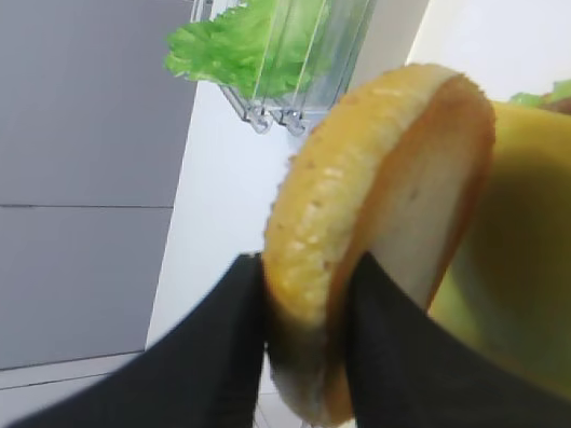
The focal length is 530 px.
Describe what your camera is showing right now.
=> A curved, golden-brown piece that looks like bread is seen close up in front of something yellow, with a frilly green leaf and a clear object near the top, over a pale surface.
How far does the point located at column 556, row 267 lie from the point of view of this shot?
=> Around 14.6 cm
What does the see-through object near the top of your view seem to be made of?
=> Clear plastic or glass
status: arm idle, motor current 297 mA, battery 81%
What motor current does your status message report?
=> 297 mA
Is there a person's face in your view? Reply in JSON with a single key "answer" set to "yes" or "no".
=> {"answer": "no"}
